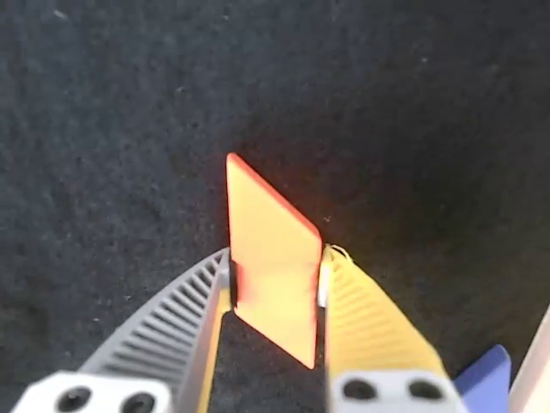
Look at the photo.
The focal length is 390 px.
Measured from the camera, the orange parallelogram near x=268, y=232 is four inches away.
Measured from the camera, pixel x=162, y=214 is five inches away.
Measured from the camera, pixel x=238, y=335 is five inches away.
